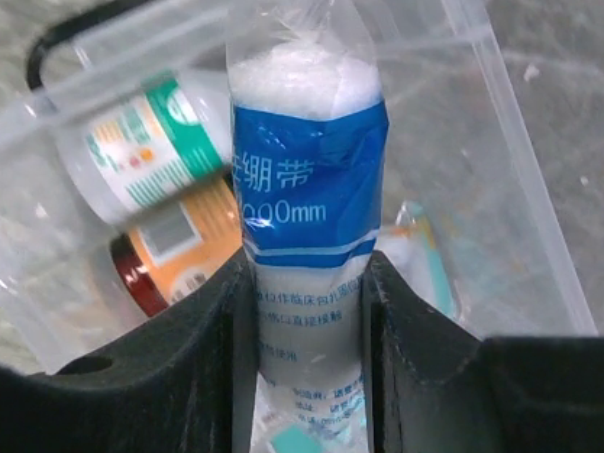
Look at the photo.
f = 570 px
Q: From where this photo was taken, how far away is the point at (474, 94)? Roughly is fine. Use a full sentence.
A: Looking through the camera, the point at (474, 94) is about 304 millimetres away.
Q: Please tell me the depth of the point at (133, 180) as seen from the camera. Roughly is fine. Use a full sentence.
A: In camera coordinates, the point at (133, 180) has a depth of 236 millimetres.
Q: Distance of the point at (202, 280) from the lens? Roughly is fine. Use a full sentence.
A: Along the camera's viewing axis, the point at (202, 280) is 253 millimetres out.
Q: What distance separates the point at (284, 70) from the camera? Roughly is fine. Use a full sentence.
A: The point at (284, 70) has a depth from the camera of 107 millimetres.
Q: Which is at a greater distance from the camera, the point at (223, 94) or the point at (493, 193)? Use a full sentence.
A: For the point at (223, 94) versus the point at (493, 193), the deeper object is the point at (493, 193).
